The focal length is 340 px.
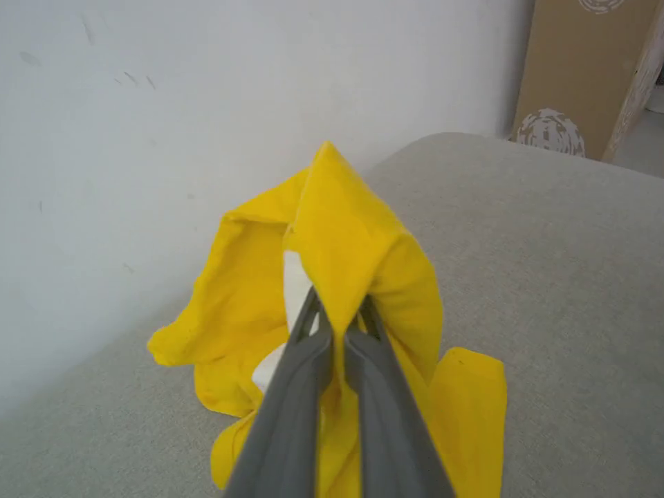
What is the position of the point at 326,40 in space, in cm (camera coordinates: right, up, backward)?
(-1.0, 31.5, -50.4)

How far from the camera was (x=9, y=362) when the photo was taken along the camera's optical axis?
43.4 centimetres

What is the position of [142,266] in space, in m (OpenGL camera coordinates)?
(-0.265, -0.025, -0.489)

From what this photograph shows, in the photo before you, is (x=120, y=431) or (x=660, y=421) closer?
(x=660, y=421)

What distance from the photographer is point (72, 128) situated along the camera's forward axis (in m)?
0.368

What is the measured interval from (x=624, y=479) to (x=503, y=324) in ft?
0.392

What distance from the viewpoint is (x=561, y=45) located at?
2.481 ft

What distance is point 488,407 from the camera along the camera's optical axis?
224 mm

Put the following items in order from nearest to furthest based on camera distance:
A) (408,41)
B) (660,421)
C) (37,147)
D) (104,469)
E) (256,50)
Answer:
(660,421)
(104,469)
(37,147)
(256,50)
(408,41)

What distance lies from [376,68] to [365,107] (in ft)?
0.221

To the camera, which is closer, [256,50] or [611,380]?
[611,380]

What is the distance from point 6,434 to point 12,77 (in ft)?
1.082

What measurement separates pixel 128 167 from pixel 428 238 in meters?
0.366

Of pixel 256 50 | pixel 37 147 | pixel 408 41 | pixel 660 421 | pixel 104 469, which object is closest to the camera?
pixel 660 421

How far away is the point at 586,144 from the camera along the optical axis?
823mm

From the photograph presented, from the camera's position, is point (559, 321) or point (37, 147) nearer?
point (559, 321)

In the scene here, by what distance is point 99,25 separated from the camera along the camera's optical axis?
0.341 metres

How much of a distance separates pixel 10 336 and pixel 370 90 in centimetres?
63.2

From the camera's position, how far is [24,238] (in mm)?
388

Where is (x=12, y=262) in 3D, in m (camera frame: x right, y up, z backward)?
(-0.361, -0.015, -0.390)

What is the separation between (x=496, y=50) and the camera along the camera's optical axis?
0.796m

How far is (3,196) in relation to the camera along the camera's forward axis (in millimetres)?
358
